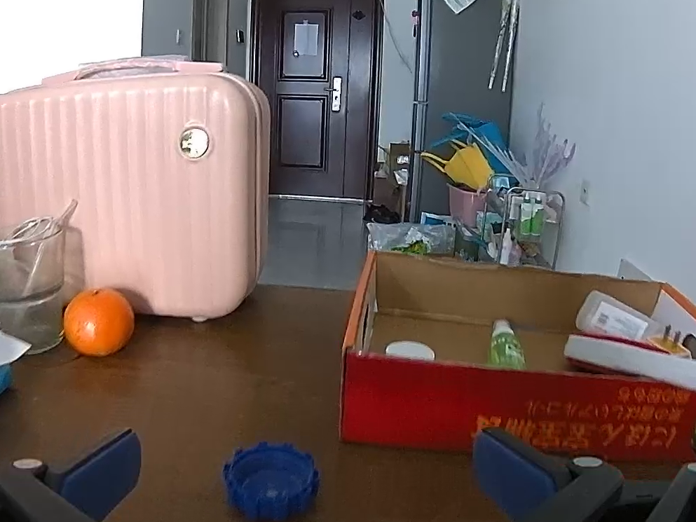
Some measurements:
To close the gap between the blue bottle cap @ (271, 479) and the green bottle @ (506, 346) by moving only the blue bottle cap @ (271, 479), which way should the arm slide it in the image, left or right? right
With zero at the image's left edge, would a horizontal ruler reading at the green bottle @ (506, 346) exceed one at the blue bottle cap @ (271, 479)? yes
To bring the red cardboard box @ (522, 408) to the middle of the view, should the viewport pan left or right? right
